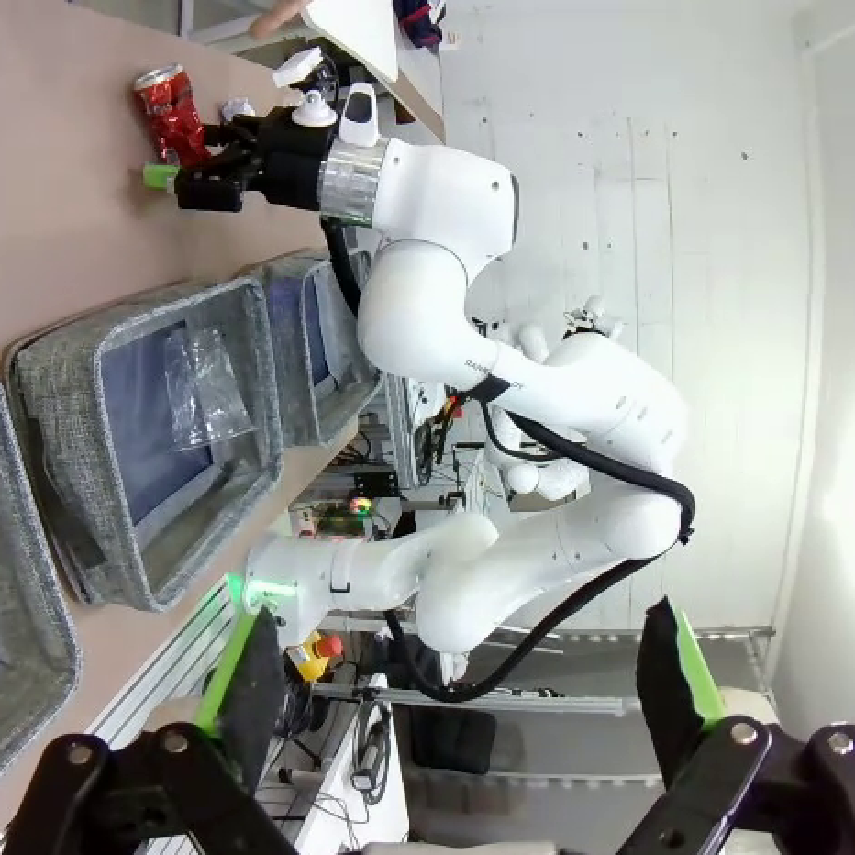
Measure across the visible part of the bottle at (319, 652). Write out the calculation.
True span ≈ 9.5 cm
Endpoints: (297, 667), (341, 639)
Span in the image = √((341 − 297)² + (667 − 639)²) = 52 px
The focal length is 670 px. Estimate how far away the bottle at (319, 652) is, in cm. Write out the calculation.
Depth = focal length × true span / span in the image = 670 × 9.5 / 52 = 122.4 cm
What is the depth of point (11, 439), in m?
0.336
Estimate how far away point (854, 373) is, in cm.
273.4
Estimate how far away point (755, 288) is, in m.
3.311
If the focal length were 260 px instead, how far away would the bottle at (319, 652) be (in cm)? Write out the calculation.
Depth = focal length × true span / span in the image = 260 × 9.5 / 52 = 47.5 cm
